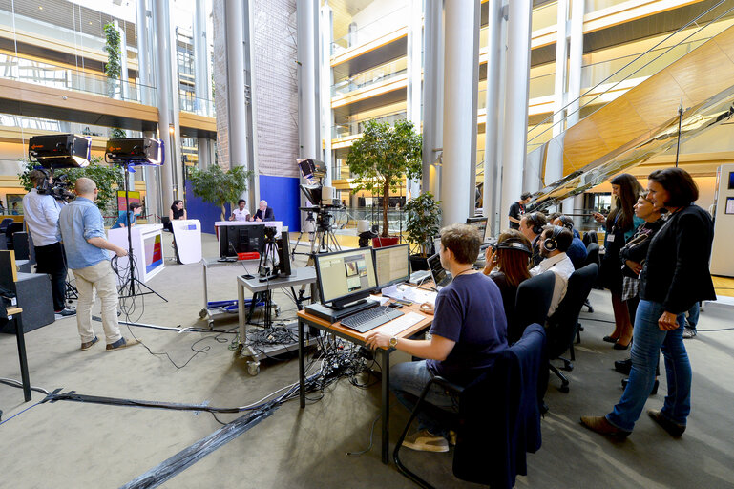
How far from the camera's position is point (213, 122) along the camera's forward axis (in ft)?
47.5

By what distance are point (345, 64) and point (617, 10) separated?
43.3ft

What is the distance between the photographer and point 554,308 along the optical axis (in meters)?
2.56

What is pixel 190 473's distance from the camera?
71.8 inches

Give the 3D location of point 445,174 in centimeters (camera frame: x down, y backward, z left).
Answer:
(-120, -589, -134)

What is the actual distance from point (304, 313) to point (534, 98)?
45.9 ft

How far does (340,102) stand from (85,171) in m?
14.3

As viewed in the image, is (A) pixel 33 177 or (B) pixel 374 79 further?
(B) pixel 374 79

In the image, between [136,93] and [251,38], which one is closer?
[251,38]

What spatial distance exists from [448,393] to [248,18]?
1253cm

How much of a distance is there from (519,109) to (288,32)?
8.69 metres

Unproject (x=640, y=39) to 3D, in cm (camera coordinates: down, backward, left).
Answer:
(-740, -1247, -990)

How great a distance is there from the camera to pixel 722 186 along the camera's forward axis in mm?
5824

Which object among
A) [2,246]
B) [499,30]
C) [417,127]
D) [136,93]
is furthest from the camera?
[417,127]

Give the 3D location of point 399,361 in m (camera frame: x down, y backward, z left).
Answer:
(0.94, -2.76, -0.26)

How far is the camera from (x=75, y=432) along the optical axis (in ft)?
7.11

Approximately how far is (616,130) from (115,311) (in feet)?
24.4

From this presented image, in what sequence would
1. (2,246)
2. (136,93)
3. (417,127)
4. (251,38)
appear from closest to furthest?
(2,246), (251,38), (136,93), (417,127)

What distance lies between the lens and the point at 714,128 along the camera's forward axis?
9727 mm

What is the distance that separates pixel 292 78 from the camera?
39.7 feet

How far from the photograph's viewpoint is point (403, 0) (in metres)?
15.9

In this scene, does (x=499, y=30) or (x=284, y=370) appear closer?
(x=284, y=370)

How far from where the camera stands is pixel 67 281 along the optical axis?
5508mm
